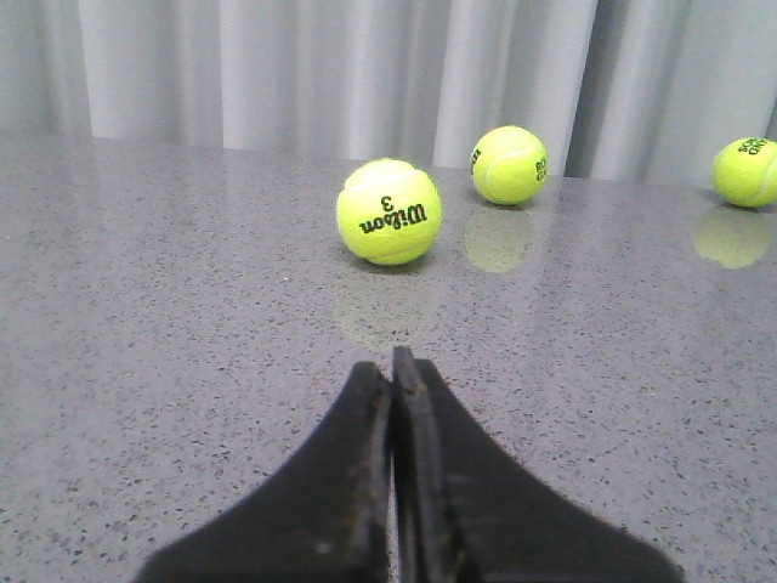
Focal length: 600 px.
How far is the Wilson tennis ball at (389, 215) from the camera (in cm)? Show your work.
Actual span ≈ 6.5 cm
Edges: (389, 158), (389, 265)
Apparent span = 265 − 158 = 107 px
Distance = focal length × actual span ÷ apparent span = 600 × 6.5 ÷ 107 = 36.4 cm
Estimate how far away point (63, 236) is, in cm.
39.9
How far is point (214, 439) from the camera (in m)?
0.227
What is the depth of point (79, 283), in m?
0.338
